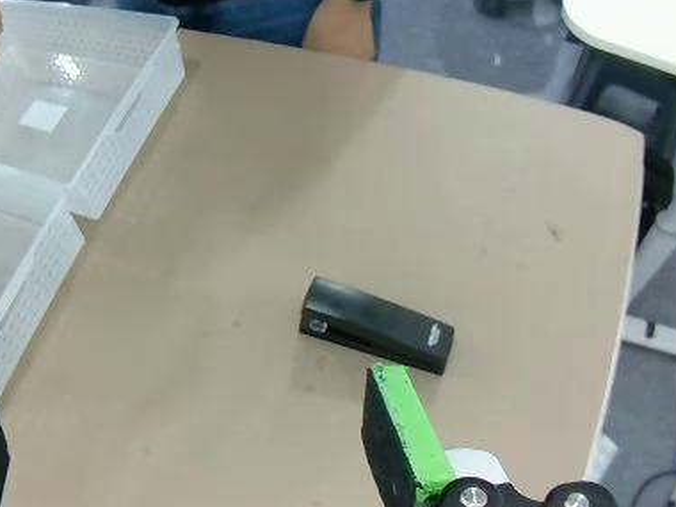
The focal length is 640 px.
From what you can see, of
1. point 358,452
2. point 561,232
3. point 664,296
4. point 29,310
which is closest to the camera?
point 358,452

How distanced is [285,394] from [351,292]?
9.5 cm

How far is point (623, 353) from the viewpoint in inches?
54.49

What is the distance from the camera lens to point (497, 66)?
1.793 meters

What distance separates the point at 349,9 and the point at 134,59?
0.240 m

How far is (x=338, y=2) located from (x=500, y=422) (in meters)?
0.461

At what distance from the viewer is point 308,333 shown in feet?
1.671

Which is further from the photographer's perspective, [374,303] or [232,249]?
[232,249]

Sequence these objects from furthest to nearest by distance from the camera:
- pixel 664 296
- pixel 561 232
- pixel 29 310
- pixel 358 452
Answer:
1. pixel 664 296
2. pixel 561 232
3. pixel 29 310
4. pixel 358 452

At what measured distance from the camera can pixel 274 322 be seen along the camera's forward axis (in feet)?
1.697

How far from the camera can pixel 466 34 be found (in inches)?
72.81

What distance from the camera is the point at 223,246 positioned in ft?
1.814

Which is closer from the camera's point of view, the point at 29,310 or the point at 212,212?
the point at 29,310

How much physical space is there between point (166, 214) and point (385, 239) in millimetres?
199

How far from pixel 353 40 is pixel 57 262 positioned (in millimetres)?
401

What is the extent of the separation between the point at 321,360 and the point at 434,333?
0.094 m

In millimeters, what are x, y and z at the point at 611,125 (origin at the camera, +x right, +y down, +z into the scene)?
(269, -121, 586)

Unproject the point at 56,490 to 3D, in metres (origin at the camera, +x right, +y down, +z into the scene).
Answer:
(-0.221, 0.193, 0.461)

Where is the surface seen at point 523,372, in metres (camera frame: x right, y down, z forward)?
(0.146, 0.092, 0.485)

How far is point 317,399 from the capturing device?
0.486 meters

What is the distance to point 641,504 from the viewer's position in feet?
4.017

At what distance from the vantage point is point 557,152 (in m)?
0.575

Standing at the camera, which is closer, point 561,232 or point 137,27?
point 561,232
